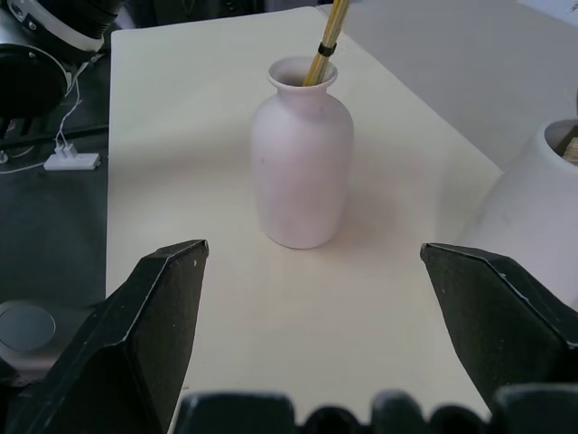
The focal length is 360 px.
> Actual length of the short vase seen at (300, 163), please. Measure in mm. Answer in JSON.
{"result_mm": 146}
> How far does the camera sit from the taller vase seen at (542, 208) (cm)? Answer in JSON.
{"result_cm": 19}
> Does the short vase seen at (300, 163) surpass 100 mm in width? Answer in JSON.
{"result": false}
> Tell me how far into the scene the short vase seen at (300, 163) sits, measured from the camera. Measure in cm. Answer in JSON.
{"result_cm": 24}
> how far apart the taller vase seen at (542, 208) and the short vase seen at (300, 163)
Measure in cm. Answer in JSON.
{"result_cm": 14}
